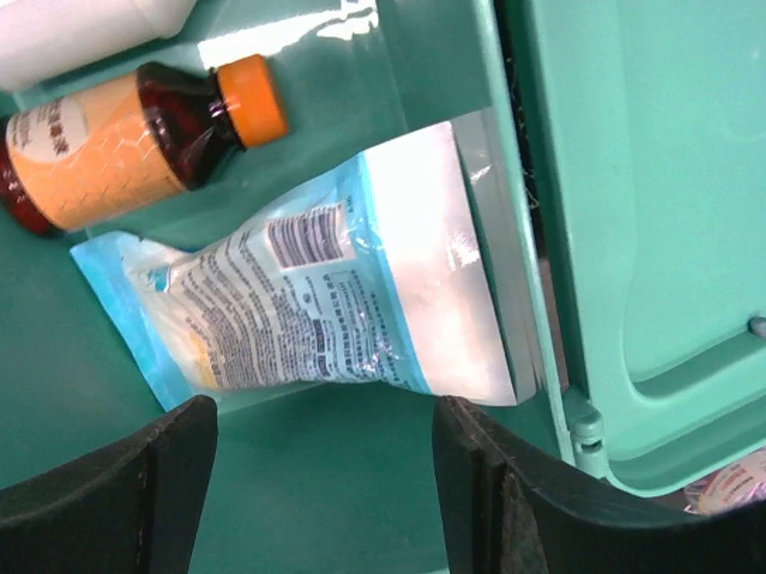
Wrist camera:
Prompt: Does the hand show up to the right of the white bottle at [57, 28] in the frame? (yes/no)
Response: Yes.

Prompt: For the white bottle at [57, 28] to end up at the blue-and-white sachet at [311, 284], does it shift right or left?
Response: right

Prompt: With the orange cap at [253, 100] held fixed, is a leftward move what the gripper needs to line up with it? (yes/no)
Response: Yes.

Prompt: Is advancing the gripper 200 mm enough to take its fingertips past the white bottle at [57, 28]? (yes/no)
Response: Yes.

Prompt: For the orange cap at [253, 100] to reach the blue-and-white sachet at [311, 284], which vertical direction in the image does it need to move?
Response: down

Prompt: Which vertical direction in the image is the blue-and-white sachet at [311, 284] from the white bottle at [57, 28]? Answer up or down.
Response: down

